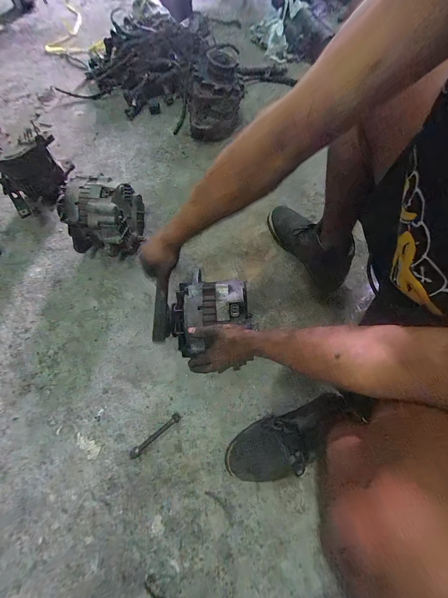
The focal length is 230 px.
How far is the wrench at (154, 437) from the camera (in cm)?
54.6
